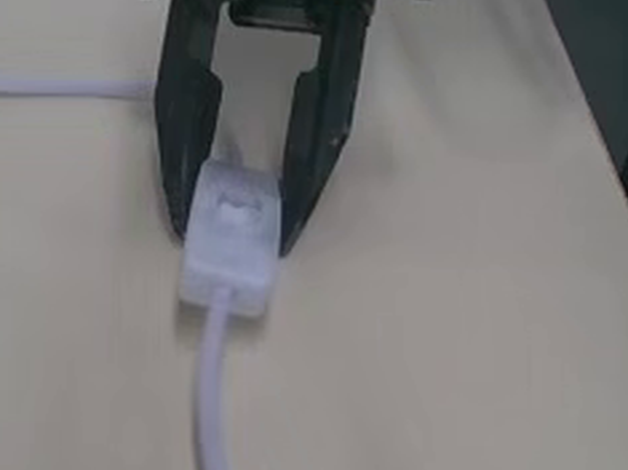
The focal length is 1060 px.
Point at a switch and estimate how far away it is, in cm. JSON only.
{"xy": [228, 249], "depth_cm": 28.6}
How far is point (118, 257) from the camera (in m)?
0.311
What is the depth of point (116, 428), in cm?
26.6
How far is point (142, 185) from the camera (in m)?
0.333
